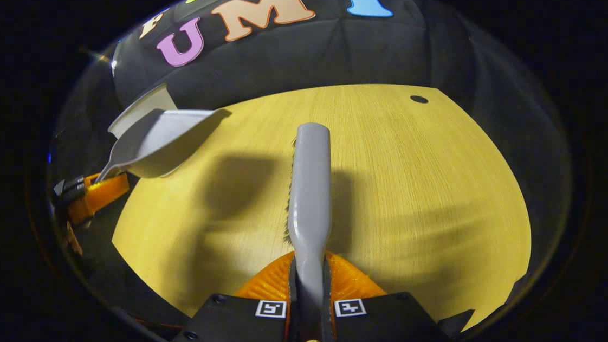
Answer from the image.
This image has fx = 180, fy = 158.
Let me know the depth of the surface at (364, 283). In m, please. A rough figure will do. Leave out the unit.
0.08
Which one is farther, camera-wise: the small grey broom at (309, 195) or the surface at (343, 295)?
small grey broom at (309, 195)
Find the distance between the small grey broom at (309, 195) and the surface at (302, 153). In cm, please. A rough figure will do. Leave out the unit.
4
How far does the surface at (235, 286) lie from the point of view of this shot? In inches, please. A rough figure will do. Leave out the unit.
6
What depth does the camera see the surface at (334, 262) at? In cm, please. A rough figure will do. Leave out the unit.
10
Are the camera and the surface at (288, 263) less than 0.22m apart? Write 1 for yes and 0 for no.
1
